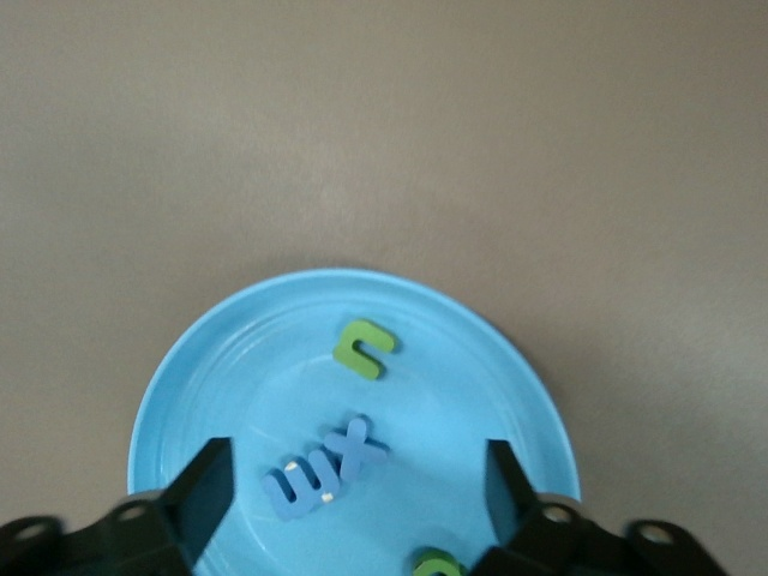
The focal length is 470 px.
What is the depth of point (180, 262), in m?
0.234
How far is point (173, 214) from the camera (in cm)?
23.4
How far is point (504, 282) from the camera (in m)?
0.212
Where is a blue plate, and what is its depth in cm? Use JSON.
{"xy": [252, 375], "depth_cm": 22.1}
